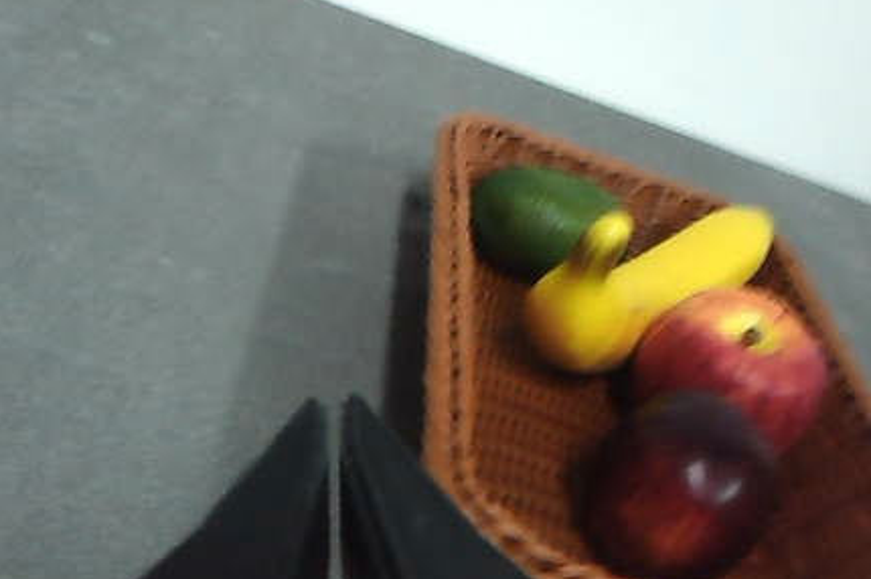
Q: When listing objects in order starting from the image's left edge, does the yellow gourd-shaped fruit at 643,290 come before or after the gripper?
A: after
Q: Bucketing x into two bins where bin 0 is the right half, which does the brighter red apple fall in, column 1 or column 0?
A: column 0
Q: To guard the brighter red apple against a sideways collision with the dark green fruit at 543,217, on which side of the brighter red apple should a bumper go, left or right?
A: left
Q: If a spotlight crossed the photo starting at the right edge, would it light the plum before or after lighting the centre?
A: before
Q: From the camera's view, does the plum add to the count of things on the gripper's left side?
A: no
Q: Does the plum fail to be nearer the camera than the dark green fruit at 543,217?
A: no
